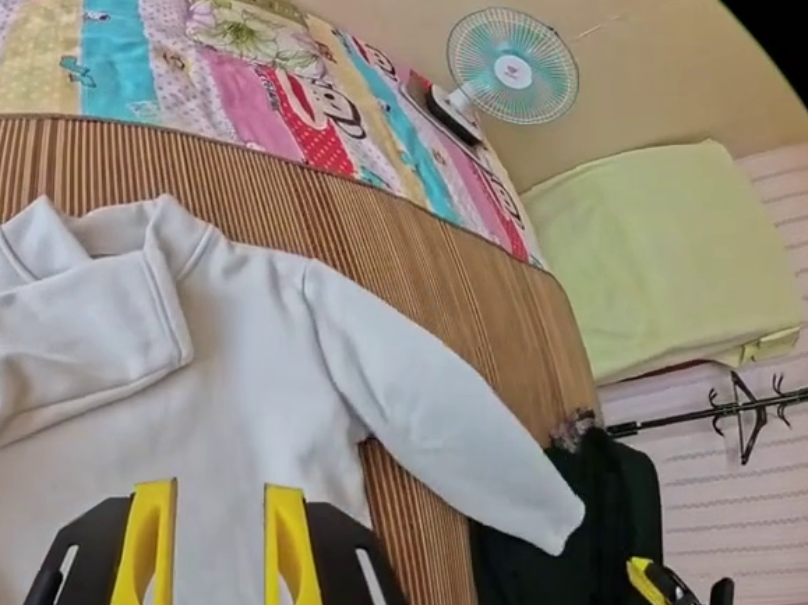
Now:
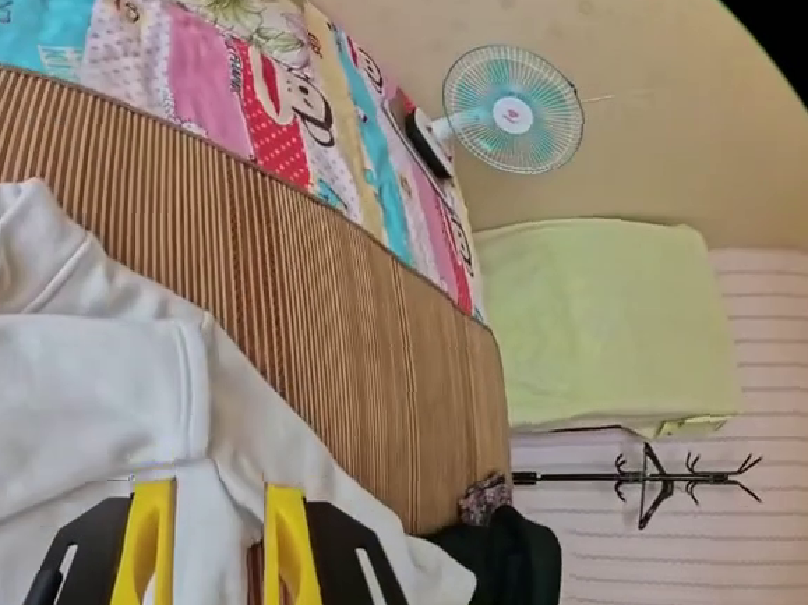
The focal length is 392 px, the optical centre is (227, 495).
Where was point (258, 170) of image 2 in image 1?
[312, 169]
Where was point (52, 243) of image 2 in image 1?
[187, 232]
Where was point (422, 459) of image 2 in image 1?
[503, 389]
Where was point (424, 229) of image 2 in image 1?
[466, 192]
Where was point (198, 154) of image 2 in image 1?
[264, 165]
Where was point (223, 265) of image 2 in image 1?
[304, 242]
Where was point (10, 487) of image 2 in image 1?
[186, 387]
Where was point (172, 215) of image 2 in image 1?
[259, 211]
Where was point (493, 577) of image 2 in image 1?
[593, 499]
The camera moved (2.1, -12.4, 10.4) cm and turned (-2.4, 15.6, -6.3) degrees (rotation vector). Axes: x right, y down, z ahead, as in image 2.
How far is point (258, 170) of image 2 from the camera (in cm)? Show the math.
Same point in image 1: (312, 169)
Lens distortion: too large to triangulate
Depth ~ 40.6 cm
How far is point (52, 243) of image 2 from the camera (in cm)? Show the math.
Same point in image 1: (187, 232)
Lens distortion: too large to triangulate
Depth ~ 24.6 cm
